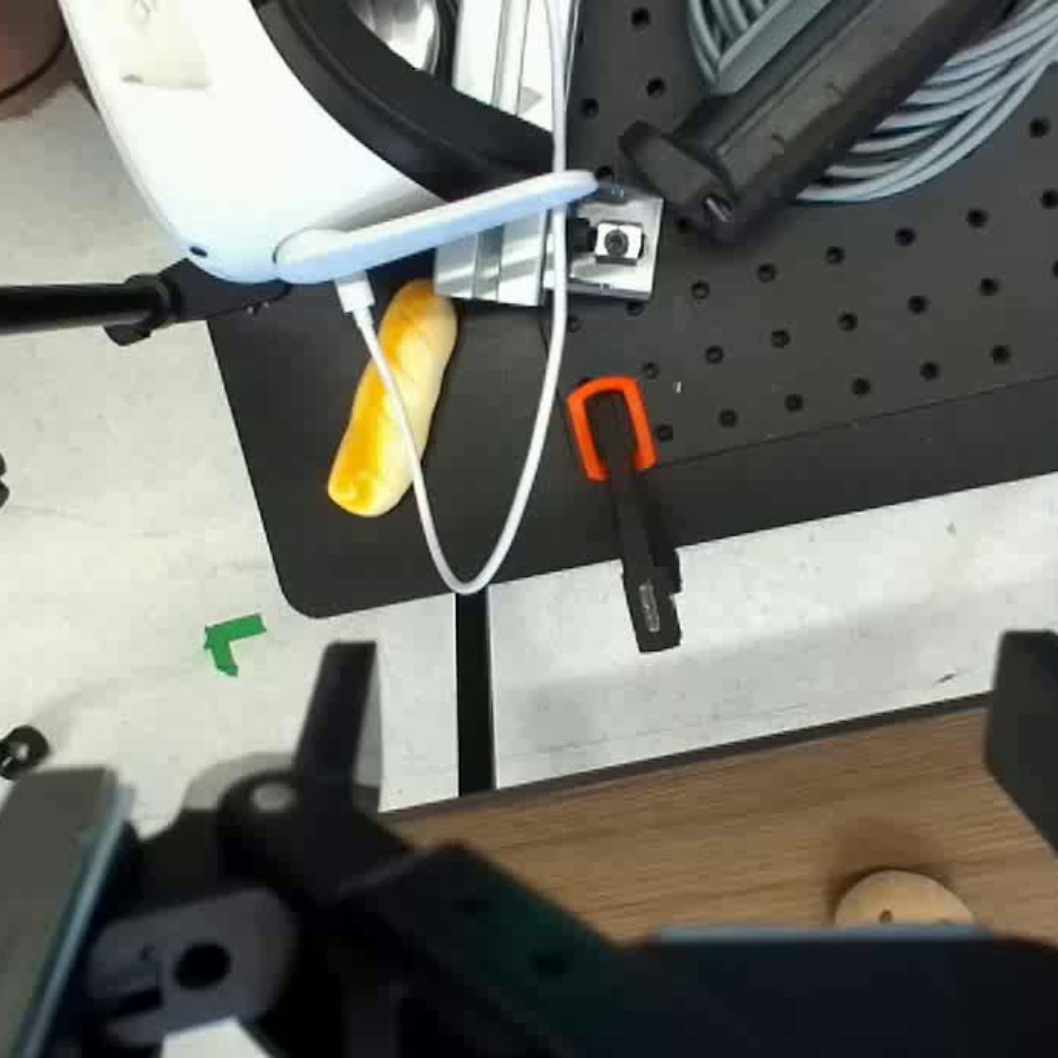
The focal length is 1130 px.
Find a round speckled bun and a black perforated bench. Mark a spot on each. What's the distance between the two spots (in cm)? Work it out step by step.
Round speckled bun: at (903, 898), depth ≈ 48.3 cm
Black perforated bench: at (903, 324), depth ≈ 44.0 cm
Difference in the image plane ≈ 23.7 cm
Depth difference = 48.3 − 44.0 = 4.3 cm
Distance = √(difference in the image plane² + depth difference²) = √(23.7² + 4.3²) = 24.1 cm
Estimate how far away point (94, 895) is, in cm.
9.8
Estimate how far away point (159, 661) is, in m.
1.44
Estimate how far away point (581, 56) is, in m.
0.43
